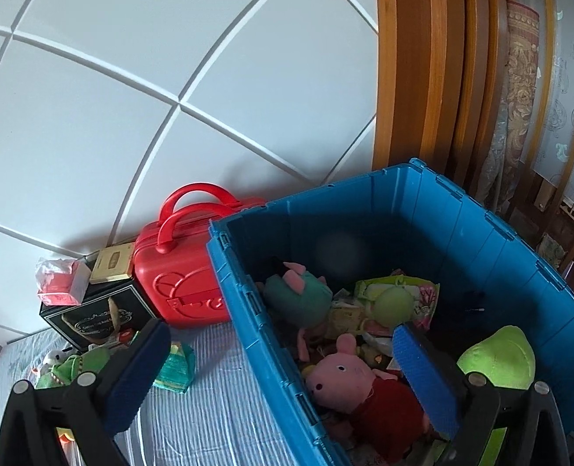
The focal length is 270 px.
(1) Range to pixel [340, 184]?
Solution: About 44.5 cm.
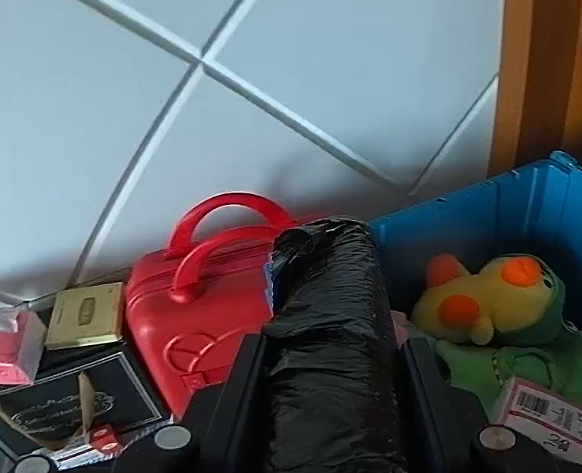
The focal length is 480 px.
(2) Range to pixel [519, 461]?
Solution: About 6.9 cm.
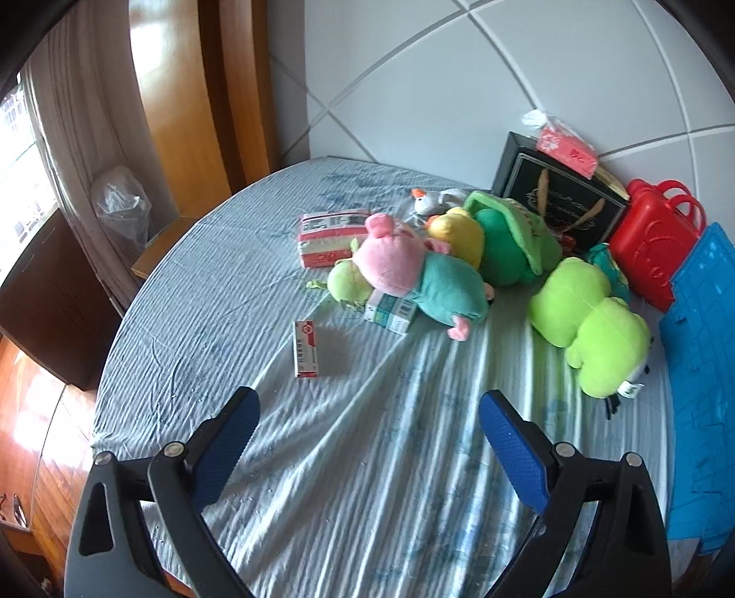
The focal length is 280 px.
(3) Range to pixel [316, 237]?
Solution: About 39.8 cm.
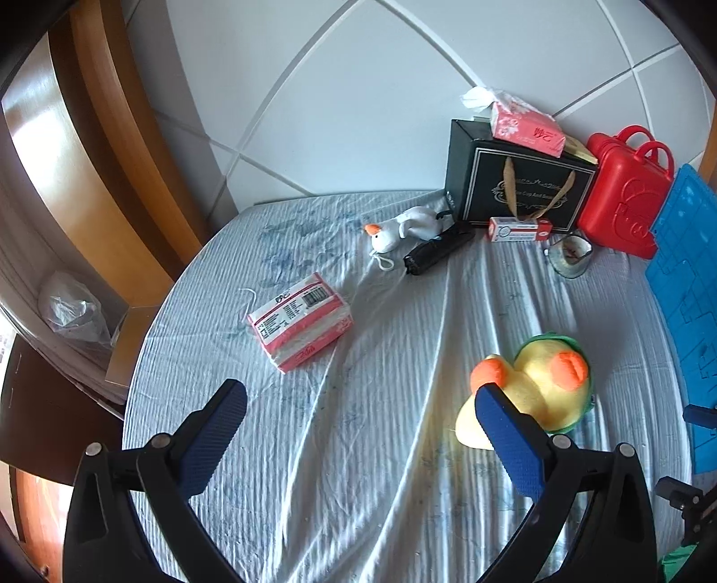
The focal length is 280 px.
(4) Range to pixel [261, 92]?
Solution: About 38.1 cm.
